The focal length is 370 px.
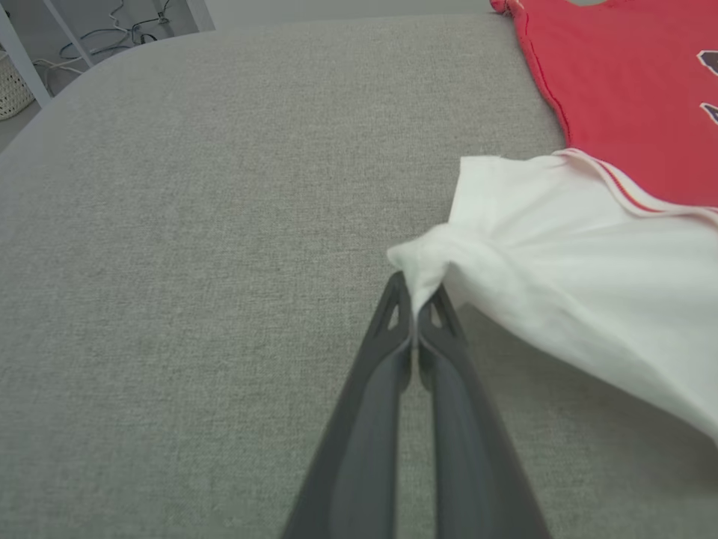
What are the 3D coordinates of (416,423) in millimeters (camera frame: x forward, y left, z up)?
(134, -21, -57)

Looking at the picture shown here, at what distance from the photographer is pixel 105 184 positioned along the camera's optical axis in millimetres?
229

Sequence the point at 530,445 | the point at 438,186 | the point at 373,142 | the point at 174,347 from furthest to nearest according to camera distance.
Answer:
the point at 373,142
the point at 438,186
the point at 174,347
the point at 530,445

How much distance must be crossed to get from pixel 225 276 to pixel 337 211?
6.1 cm

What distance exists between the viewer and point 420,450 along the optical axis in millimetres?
130

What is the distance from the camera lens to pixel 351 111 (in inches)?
9.17

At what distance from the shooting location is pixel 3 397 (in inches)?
6.36

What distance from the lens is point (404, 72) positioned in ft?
0.83

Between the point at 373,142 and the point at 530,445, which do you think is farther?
the point at 373,142

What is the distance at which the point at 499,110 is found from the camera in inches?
8.50

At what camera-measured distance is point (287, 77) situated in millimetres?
270

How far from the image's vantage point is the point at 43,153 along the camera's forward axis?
10.51 inches

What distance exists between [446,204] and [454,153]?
0.04 metres

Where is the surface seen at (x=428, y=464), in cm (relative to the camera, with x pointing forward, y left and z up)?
(12.8, -2.5, -6.9)

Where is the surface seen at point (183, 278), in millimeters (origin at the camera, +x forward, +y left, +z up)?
(179, 81, -4)

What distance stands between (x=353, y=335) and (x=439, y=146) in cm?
12.0

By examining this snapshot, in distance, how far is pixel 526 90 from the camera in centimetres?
22.5

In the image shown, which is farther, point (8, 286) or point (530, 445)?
point (8, 286)

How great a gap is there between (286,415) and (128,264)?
113 millimetres

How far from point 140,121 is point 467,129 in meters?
0.22

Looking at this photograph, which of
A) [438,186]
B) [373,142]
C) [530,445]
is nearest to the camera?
[530,445]

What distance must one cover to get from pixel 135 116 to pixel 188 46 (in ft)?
0.38

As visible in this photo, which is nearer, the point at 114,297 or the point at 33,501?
the point at 33,501
